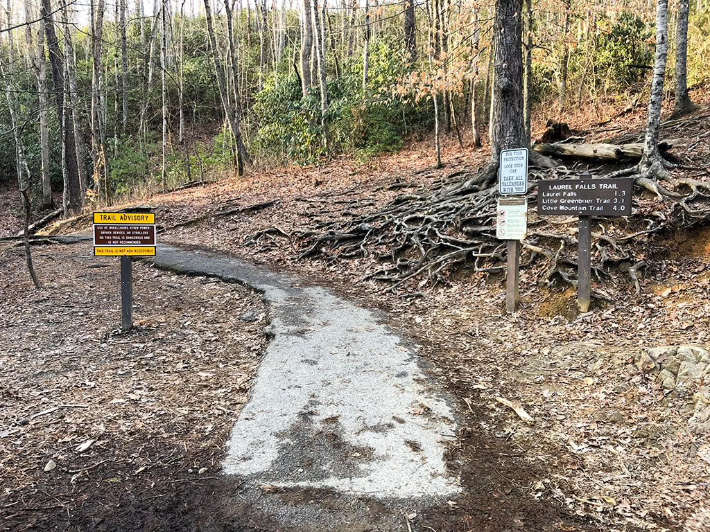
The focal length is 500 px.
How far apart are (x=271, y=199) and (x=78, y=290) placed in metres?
7.23

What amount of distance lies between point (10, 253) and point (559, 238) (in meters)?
13.1

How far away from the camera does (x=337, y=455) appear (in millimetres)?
3674

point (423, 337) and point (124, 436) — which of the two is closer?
point (124, 436)

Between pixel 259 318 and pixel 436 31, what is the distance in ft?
34.5

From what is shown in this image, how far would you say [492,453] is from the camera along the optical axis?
3.75 metres

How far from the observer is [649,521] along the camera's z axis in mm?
2953

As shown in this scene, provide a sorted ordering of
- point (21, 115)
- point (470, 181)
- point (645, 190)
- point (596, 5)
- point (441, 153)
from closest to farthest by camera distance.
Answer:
point (645, 190) < point (470, 181) < point (596, 5) < point (441, 153) < point (21, 115)

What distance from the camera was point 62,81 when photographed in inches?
748

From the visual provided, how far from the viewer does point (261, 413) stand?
4.34 meters

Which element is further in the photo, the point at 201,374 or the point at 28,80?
the point at 28,80

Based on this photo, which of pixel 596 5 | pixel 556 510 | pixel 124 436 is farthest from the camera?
pixel 596 5

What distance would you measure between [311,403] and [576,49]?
54.0 ft

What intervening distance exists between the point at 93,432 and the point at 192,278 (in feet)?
19.4

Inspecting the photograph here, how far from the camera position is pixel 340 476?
11.2ft

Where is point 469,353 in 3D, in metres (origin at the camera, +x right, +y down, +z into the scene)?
(1.31, 1.00, 5.74)

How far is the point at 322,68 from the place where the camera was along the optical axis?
18.5 meters

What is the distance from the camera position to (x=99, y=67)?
2038 cm

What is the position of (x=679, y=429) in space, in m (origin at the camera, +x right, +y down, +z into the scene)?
(2.43, 1.22, 3.77)

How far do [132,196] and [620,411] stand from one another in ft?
70.2

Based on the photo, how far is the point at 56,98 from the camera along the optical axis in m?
19.9

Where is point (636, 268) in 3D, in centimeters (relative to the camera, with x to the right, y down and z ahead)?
(359, 3, 641)
